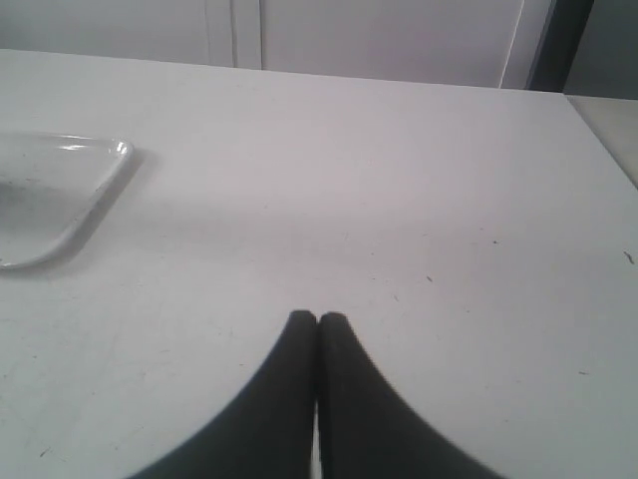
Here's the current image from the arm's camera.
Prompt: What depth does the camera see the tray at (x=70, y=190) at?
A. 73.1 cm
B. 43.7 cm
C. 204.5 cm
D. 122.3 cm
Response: B.

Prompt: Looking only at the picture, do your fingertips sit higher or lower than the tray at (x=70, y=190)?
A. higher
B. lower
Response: B.

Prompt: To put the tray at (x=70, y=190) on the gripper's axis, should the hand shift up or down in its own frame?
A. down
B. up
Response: A.

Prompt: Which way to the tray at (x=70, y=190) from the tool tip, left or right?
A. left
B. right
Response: A.

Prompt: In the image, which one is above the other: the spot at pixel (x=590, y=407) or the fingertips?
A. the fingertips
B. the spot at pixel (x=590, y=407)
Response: A.

